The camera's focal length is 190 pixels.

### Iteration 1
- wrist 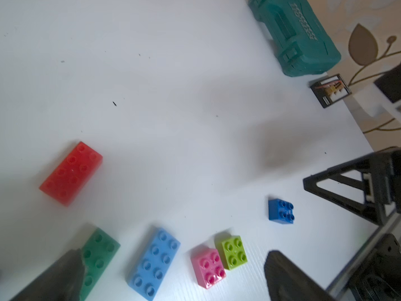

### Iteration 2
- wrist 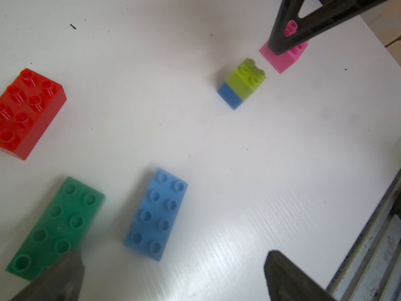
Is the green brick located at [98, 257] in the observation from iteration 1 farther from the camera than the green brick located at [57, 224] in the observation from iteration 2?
yes
